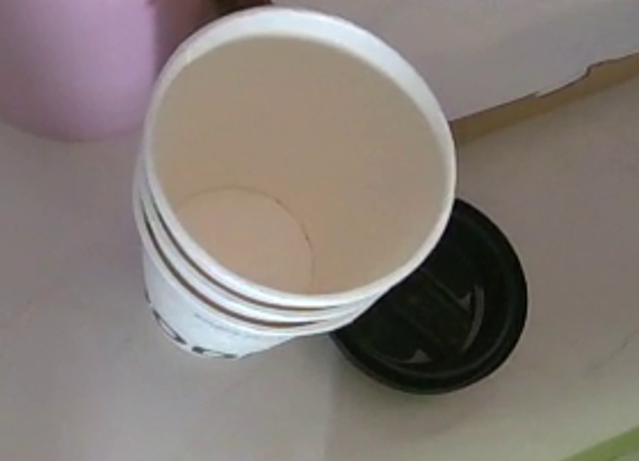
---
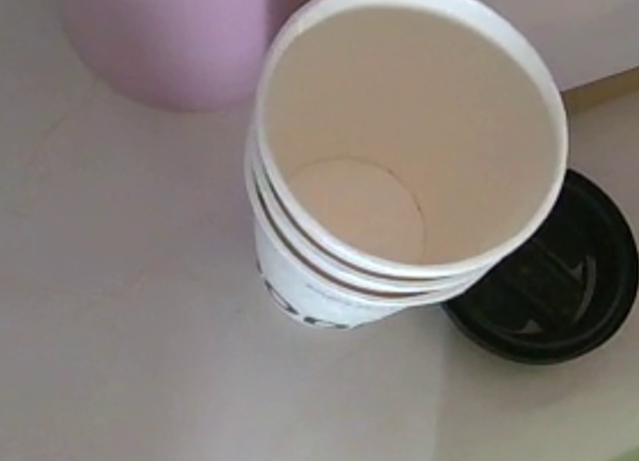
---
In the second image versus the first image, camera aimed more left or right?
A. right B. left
B.
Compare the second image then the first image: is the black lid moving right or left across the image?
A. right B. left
B.
